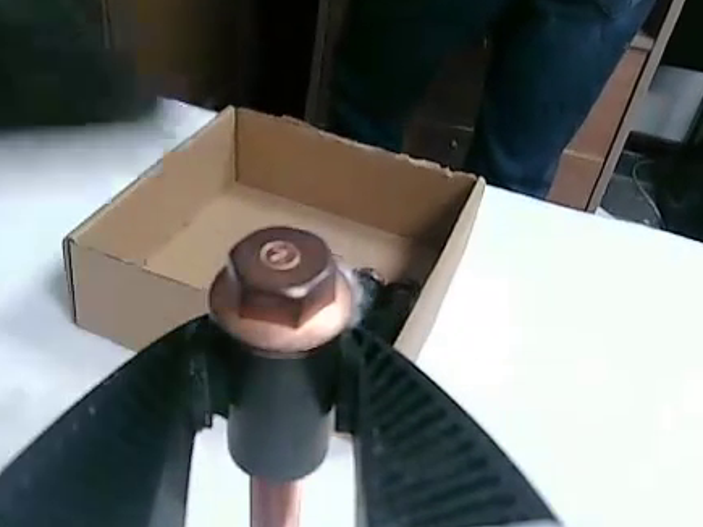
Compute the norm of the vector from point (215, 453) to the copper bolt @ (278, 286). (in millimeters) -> about 201 mm
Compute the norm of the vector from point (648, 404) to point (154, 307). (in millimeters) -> about 236 mm
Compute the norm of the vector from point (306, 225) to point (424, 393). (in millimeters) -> about 319 mm
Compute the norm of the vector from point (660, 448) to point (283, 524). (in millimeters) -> about 243 mm
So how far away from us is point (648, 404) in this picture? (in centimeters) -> about 36.0 cm
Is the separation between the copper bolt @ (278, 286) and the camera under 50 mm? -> nope
